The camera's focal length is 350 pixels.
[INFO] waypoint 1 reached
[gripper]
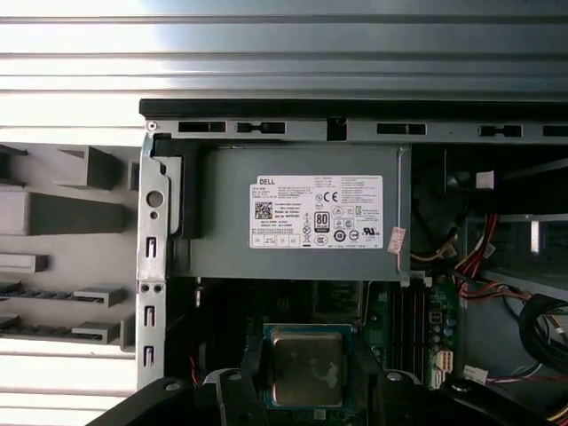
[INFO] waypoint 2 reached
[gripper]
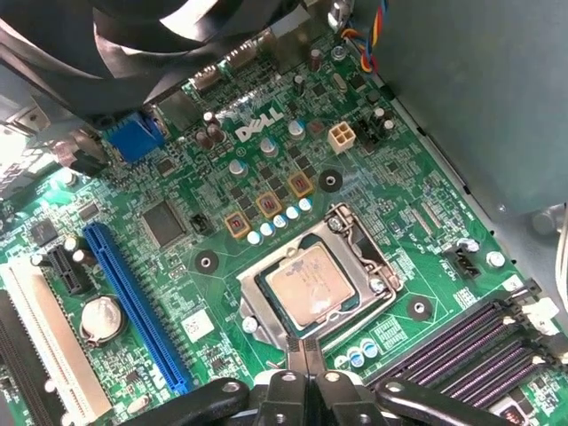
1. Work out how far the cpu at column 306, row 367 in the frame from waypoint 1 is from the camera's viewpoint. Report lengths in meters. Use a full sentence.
The distance from the camera to the cpu at column 306, row 367 in the frame from waypoint 1 is 0.147 meters.
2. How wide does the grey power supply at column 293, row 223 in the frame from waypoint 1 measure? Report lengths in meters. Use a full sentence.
The real width of the grey power supply at column 293, row 223 in the frame from waypoint 1 is roughly 0.078 meters.
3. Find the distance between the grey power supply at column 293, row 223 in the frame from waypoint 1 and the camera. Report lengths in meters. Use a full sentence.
Relative to the camera, the grey power supply at column 293, row 223 in the frame from waypoint 1 sits at a depth of 0.206 meters.
